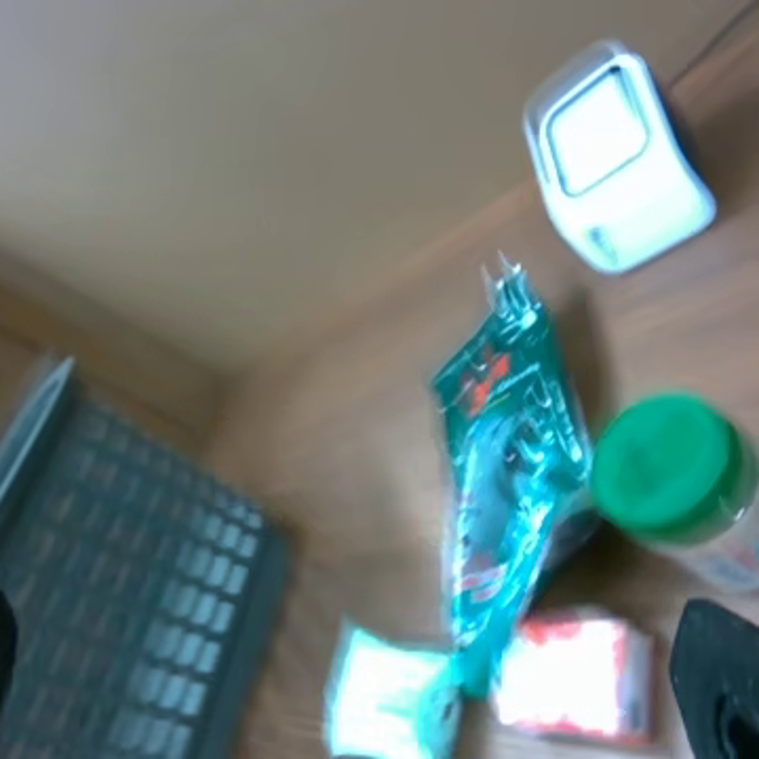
(1) Ignoring the half of the frame that the jar is missing from, which half remains to look at, right or left?
1. left
2. right
Solution: 2.
(2) To start with the rightmost of the two items in the image, which should the arm pick up, the packet near 515,435 or the jar?
1. the jar
2. the packet
Solution: 1.
(3) Is the strip of image to the left of the packet near 515,435 wider than the strip to its right?
1. yes
2. no
Solution: 1.
